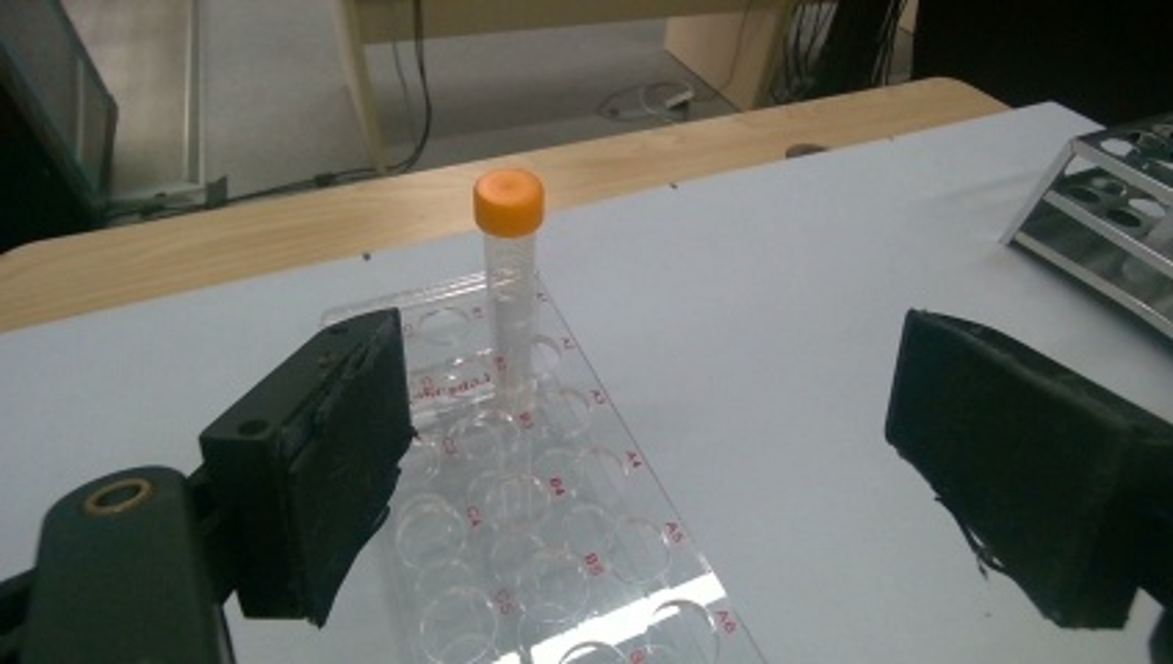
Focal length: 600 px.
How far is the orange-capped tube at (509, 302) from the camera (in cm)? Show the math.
True size: about 7.4 cm
Opposite edges: (509, 170), (509, 410)
Size in the image = 410 - 170 = 240 px
Depth = focal length * true size / size in the image = 600 * 7.4 / 240 = 18.5 cm
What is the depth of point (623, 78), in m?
2.058
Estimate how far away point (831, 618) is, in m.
0.217
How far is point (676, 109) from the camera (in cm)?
193.6
